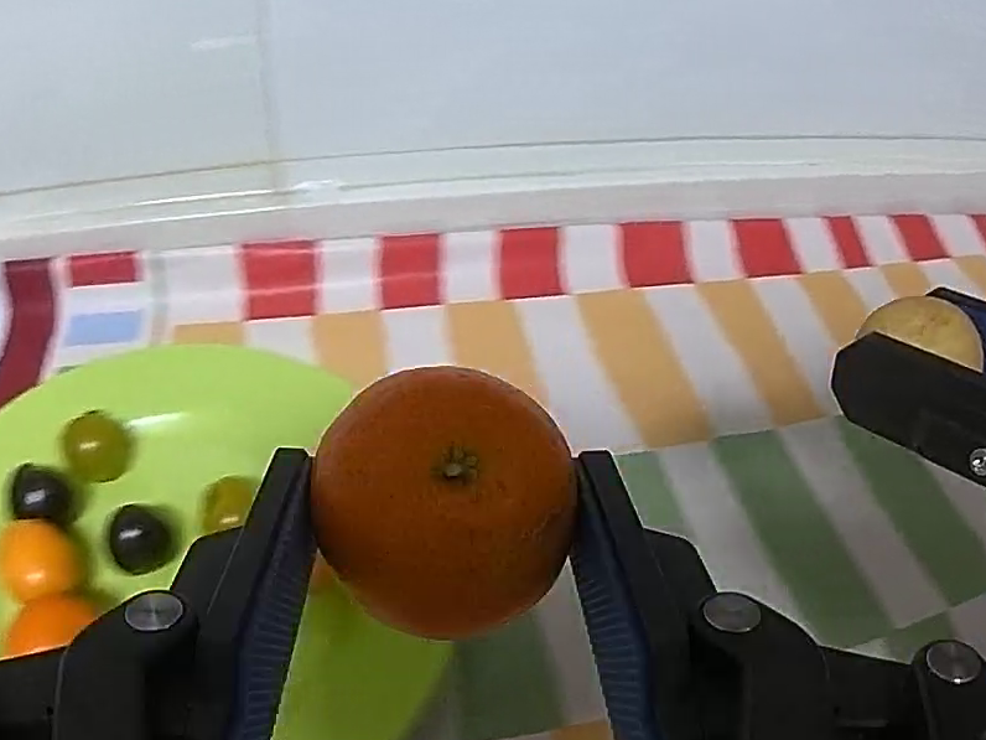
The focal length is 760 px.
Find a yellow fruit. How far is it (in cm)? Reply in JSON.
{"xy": [942, 326], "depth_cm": 12.7}
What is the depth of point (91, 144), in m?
0.361
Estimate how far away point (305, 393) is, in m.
0.319
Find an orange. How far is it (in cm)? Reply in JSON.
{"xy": [439, 477], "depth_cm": 10.2}
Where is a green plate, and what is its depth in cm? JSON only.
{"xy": [205, 410], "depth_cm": 31.6}
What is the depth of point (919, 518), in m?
0.284
